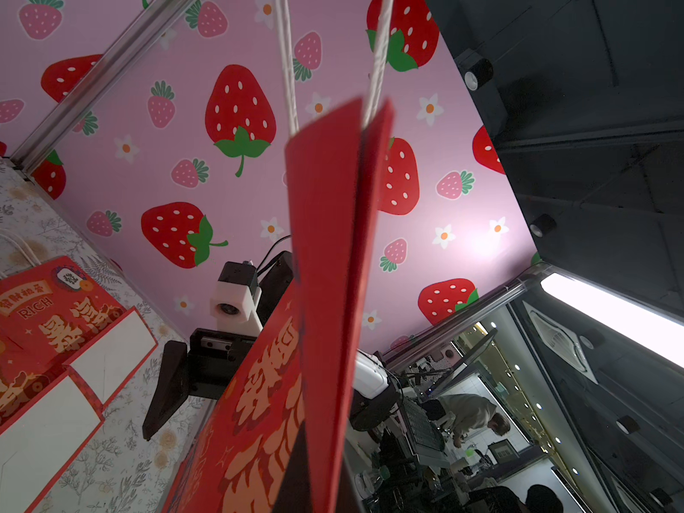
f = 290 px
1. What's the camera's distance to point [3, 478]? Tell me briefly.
That's 32.1 cm.
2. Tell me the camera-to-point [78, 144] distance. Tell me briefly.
I'd say 65.3 cm.
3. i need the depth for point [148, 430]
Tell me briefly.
Roughly 22.6 cm from the viewpoint.
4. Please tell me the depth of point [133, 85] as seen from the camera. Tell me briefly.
Approximately 63.5 cm.
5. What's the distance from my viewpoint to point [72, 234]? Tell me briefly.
The camera is 62.9 cm from point [72, 234].
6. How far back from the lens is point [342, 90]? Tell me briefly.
Around 66.2 cm.
